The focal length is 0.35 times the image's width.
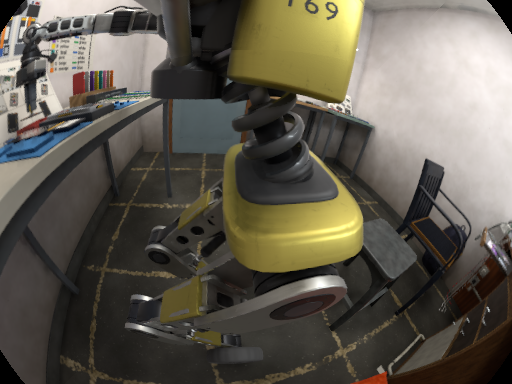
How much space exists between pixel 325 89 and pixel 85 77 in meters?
0.985

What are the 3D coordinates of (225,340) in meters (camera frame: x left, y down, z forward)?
(0.106, 0.517, 0.476)

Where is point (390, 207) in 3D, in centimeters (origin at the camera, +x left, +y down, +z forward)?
(-153.4, 17.7, 166.7)

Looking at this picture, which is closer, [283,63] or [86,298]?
[283,63]

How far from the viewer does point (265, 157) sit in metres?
0.205

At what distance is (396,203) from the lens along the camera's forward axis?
5.239 ft

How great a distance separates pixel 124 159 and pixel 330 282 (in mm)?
1849

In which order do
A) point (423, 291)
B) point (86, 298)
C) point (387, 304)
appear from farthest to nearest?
point (387, 304) → point (423, 291) → point (86, 298)

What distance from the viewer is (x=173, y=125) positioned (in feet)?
5.886

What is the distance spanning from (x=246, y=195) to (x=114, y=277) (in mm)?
992

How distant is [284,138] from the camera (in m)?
0.191

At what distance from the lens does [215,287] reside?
25.0 cm

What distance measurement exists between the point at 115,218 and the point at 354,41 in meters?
1.444

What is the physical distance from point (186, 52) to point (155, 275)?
3.221ft

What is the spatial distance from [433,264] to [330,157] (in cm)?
205.5

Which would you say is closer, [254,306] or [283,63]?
[283,63]

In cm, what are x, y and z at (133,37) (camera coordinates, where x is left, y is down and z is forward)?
(110.0, -138.7, 92.7)

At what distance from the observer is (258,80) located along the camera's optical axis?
0.390 feet

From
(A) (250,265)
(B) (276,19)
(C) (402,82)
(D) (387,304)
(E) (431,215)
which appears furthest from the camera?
(C) (402,82)

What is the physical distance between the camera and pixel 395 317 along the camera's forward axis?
694 millimetres

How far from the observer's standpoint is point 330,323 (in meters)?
0.704

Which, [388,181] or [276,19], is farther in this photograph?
[388,181]

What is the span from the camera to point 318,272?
16.7 cm
